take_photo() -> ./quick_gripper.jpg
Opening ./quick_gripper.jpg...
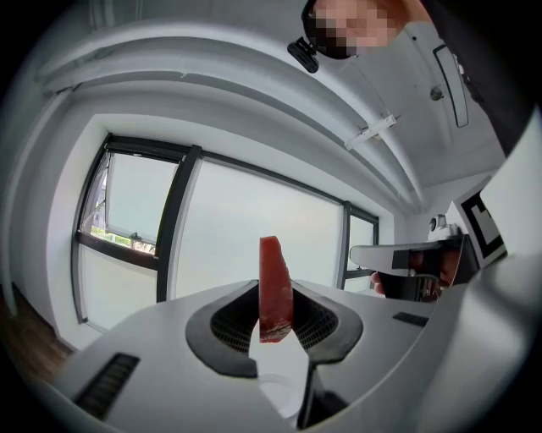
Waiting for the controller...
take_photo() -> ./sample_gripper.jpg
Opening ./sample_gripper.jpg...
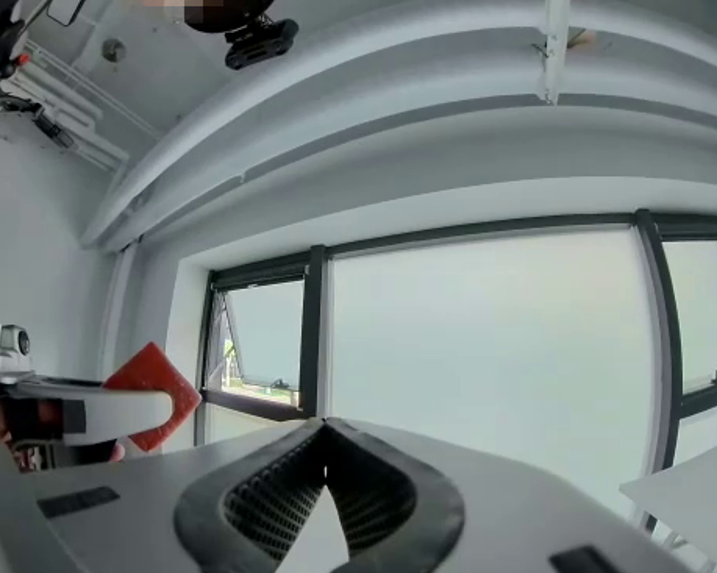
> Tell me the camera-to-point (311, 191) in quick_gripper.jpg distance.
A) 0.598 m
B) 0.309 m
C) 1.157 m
C)
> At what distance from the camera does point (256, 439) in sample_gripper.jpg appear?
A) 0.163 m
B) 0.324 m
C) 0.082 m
C)
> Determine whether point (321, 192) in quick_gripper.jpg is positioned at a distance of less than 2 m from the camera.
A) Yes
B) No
A)
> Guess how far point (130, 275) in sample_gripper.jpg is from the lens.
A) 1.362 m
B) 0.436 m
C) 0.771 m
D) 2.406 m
A)
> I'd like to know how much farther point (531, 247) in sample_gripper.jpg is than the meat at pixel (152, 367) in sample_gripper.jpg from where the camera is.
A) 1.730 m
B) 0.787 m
B)
